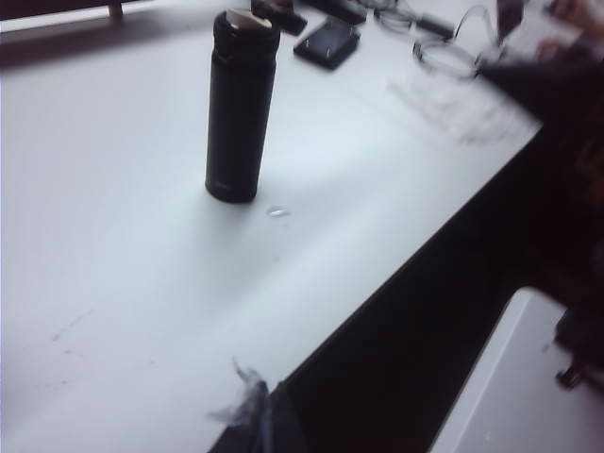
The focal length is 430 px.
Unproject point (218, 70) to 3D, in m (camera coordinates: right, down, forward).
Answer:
(-0.087, -0.150, 0.411)

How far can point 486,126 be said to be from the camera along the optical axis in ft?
2.668

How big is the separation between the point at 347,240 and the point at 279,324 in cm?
15.0

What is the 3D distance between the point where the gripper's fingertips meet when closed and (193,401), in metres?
0.291

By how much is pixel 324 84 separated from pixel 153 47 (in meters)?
0.304

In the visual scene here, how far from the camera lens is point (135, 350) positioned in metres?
0.371

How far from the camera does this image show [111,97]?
2.035ft

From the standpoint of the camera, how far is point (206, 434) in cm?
33.7

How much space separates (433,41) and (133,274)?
0.954 meters

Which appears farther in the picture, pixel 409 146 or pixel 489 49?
pixel 489 49

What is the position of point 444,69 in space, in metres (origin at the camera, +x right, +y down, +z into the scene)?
(0.302, -0.354, 0.963)

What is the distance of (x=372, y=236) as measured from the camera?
53.8cm

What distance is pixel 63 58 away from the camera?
0.664 metres

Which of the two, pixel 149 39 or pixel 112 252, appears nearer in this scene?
pixel 112 252

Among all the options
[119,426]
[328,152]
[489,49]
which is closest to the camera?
[119,426]

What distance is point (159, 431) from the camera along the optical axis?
331 mm

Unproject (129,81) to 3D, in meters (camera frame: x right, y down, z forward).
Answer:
(-0.275, -0.223, 0.658)

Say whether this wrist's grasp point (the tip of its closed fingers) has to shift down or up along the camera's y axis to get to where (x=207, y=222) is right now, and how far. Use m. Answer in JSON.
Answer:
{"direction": "up", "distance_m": 0.044}

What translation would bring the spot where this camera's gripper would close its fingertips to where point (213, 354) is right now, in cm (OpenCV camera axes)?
(-7.7, 7.6, 29.0)

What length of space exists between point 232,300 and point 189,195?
0.158m

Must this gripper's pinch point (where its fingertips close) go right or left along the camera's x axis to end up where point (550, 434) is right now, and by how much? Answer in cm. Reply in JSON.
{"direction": "right", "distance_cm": 22.9}

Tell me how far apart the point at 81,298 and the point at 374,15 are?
1.007 m

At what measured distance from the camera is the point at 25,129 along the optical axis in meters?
0.534

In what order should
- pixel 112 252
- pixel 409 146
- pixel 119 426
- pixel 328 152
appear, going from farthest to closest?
pixel 409 146 → pixel 328 152 → pixel 112 252 → pixel 119 426

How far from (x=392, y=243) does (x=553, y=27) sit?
1.220 meters

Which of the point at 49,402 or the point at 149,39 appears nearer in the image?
the point at 49,402

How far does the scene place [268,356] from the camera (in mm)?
395
